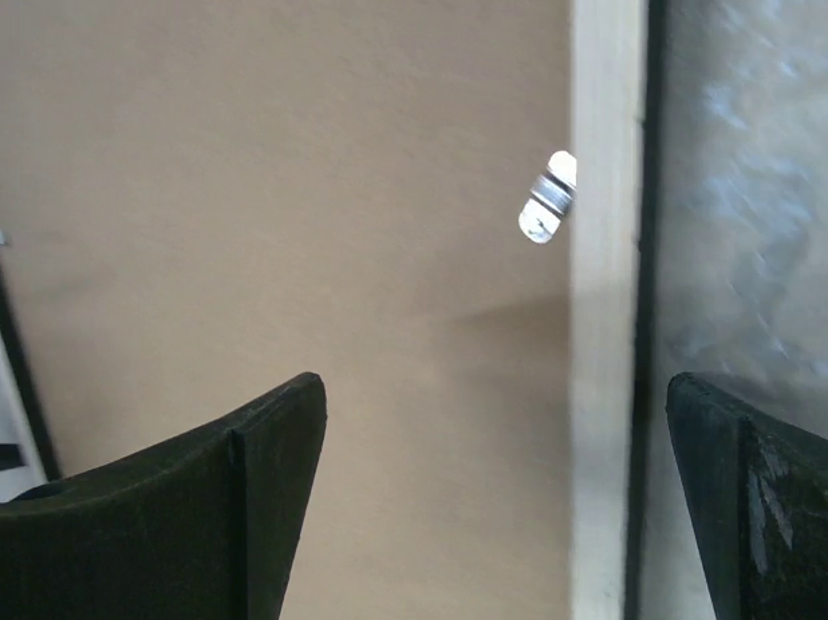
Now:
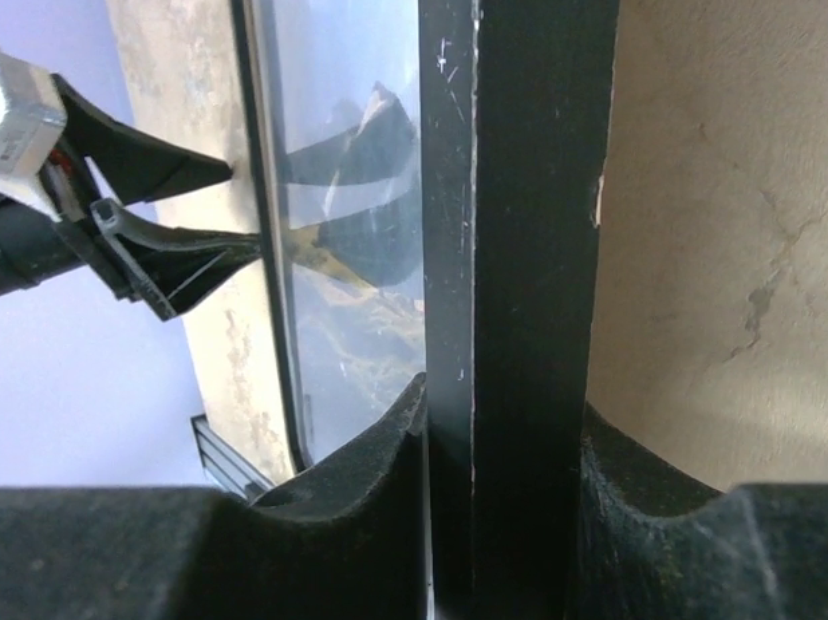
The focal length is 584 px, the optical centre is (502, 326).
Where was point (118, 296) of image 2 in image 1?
out of view
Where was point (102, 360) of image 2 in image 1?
out of view
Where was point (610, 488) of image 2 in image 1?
on the gripper
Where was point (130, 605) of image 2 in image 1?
on the gripper
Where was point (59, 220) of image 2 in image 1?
out of view
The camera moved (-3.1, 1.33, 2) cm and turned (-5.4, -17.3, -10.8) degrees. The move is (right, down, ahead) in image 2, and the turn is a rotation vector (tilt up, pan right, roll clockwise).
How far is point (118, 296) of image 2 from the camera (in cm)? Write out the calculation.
Same point in image 1: out of view, so can't triangulate
Estimated depth ≈ 34.8 cm
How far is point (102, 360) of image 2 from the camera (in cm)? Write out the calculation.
Same point in image 1: out of view, so can't triangulate
Estimated depth ≈ 65.8 cm
